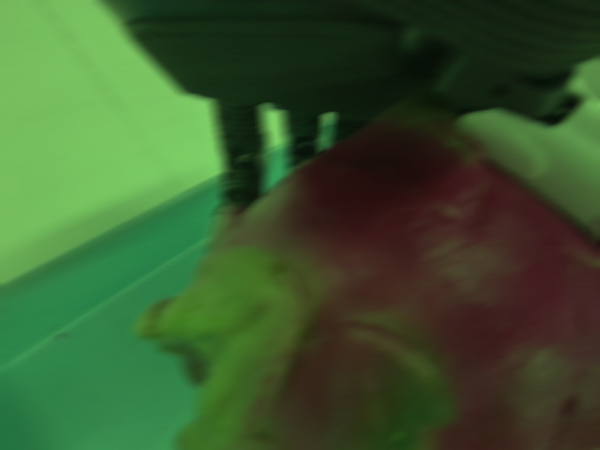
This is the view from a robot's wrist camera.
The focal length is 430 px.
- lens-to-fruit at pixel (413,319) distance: 0.075 meters
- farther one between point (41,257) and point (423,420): Point (41,257)
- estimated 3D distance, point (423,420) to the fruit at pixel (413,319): 0.016 meters
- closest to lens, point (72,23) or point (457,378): Point (457,378)
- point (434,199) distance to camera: 0.081 meters
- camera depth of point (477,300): 0.075 meters
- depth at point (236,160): 0.142 meters
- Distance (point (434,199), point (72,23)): 0.373 meters
